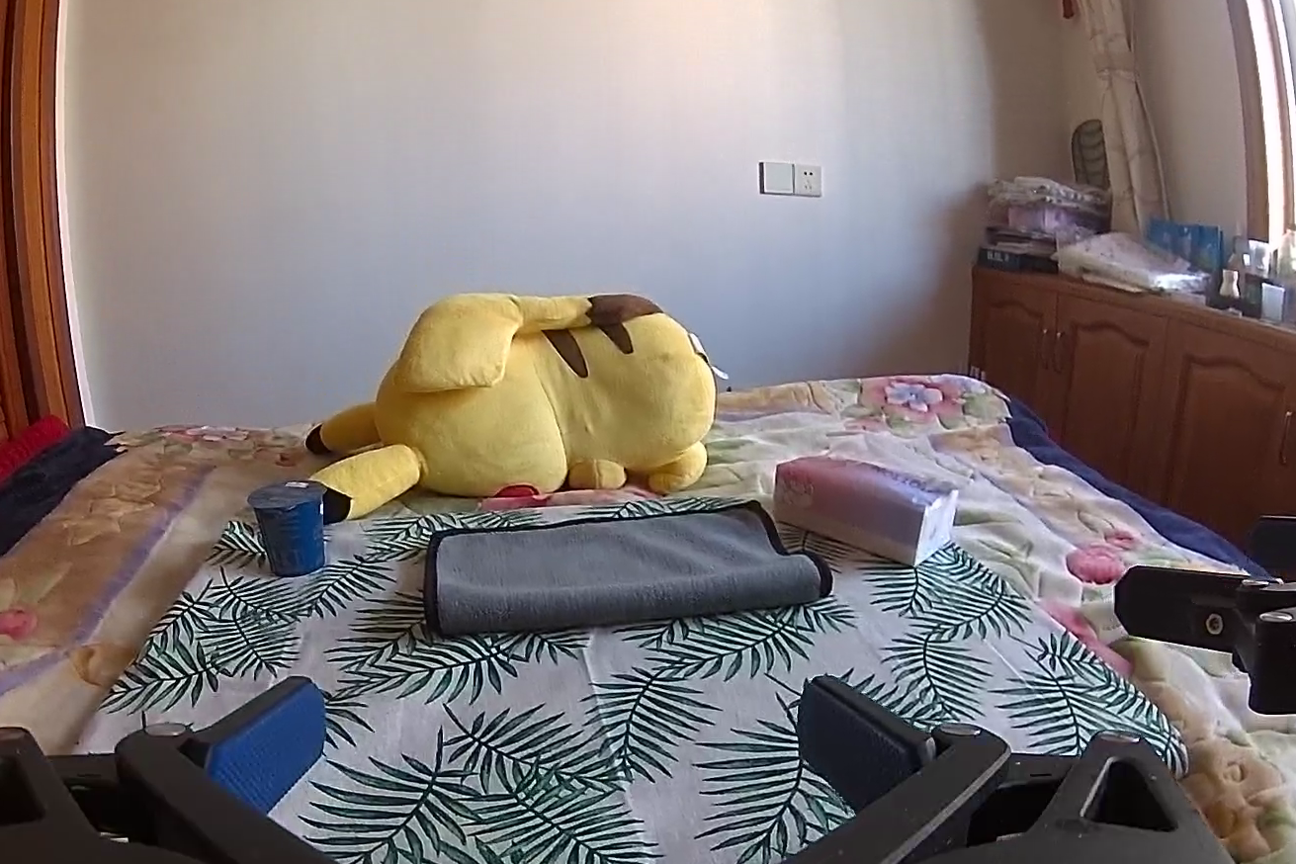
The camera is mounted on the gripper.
Operator: If someone said the tissue pack is to the right of the blue cup in this photo, would they be right?
Robot: Yes
Operator: Is the strip of image to the left of the blue cup wider than the strip to its right?
Robot: No
Operator: In an upside-down mirrored copy of this picture, flipped only top to bottom, which half holds the tissue pack: right or left?
Robot: Right
